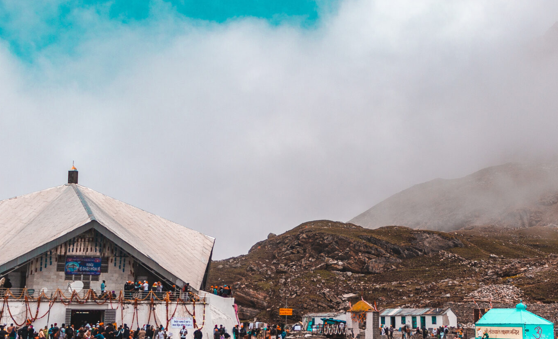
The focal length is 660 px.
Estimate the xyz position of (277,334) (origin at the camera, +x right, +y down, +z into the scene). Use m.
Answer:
(-0.03, 13.82, 56.06)

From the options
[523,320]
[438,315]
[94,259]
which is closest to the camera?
[94,259]

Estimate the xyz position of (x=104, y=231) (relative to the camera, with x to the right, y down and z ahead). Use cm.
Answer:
(-1302, 471, 5194)

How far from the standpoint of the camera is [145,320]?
48.5m

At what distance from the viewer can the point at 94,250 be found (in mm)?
53261

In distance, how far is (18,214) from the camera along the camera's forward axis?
60167 millimetres

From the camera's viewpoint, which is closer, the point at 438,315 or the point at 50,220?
the point at 50,220

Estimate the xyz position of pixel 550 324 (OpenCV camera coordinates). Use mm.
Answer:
(26787, 15381, 63414)

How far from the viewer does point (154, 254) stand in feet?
177

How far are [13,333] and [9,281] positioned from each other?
7.71m

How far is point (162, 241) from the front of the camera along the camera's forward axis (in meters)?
61.1

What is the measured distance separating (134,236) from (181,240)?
1078cm

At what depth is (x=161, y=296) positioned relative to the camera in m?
50.3

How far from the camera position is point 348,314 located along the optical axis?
67176 mm

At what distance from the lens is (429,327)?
3084 inches

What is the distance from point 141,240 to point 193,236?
14.3 meters

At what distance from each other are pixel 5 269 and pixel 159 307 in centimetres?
1091

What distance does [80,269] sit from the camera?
52723 millimetres

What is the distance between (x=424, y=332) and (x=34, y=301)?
4193 cm

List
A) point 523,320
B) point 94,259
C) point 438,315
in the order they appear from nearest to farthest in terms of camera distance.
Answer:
point 94,259 → point 523,320 → point 438,315

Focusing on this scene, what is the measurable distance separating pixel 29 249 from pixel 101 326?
8.60 metres

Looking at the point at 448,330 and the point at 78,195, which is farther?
the point at 448,330
